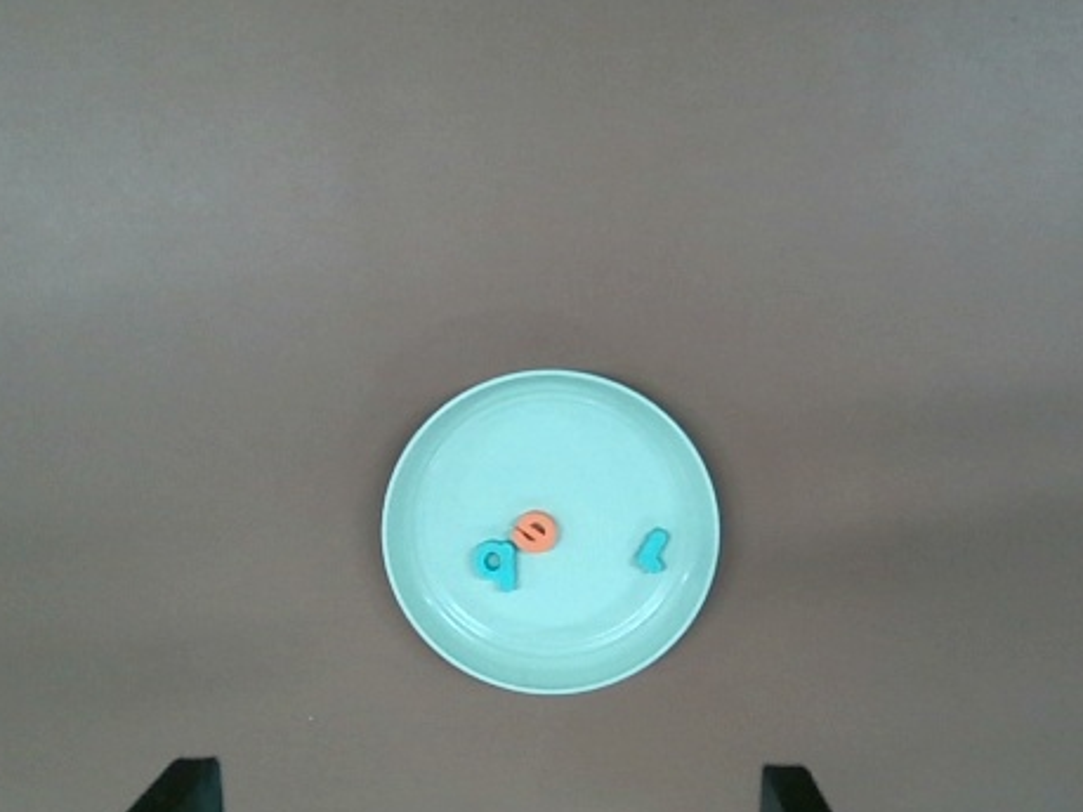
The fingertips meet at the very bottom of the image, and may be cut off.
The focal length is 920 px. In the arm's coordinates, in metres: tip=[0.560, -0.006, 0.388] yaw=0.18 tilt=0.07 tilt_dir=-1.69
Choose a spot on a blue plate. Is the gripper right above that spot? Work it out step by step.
Blue plate: at (572, 447)
Going straight down, the gripper lands at: (549, 435)
Offset right in the image ≈ 0.014 m
Offset up in the image ≈ -0.008 m
Image right, in the arm's axes = (cos(yaw), sin(yaw)) = (cos(0.18), sin(0.18)) = (0.984, 0.179)
Image up, in the arm's axes = (-sin(yaw), cos(yaw)) = (-0.179, 0.984)
Move = offset right * image right + offset up * image up = 0.014 * (0.984, 0.179) + (-0.008) * (-0.179, 0.984) = (0.015, -0.005) m
Target = tip + move = (0.560, -0.006) + (0.015, -0.005) = (0.575, -0.011) m
Length of the move = sqrt(0.015^2 + (-0.005)^2) = 0.016 m
Lined up (within 0.02 m)? 0.016 < 0.02, so yes
